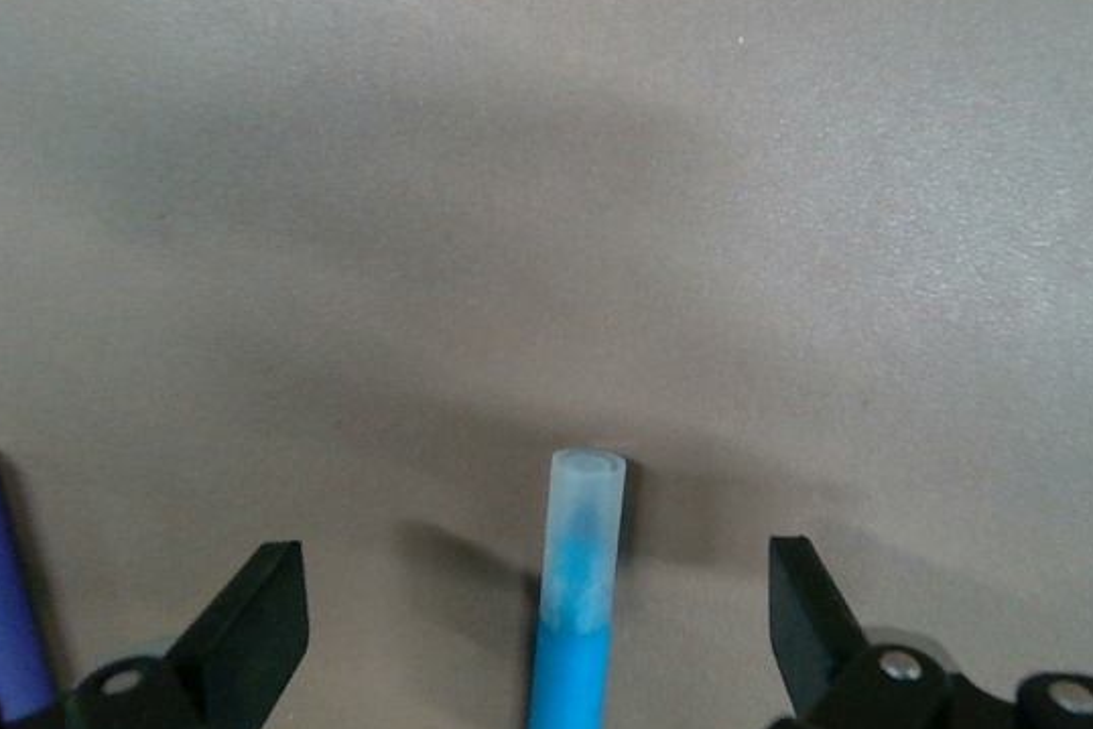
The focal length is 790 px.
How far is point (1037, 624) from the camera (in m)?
0.16
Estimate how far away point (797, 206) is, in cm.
15.5
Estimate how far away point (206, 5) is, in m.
0.16
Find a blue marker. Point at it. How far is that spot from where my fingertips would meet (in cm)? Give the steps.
Where the fingertips would meet: pixel (538, 553), depth ≈ 16.4 cm
Blue marker: pixel (580, 652), depth ≈ 16.0 cm
Forward = object depth − fingertip depth = 16.0 − 16.4 = -0.4 cm
Right of the fingertips ≈ 0.9 cm
Down from the fingertips ≈ 1.9 cm
Distance = √(forward² + right² + down²) = √((-0.4)² + 0.9² + 1.9²) = 2.1 cm
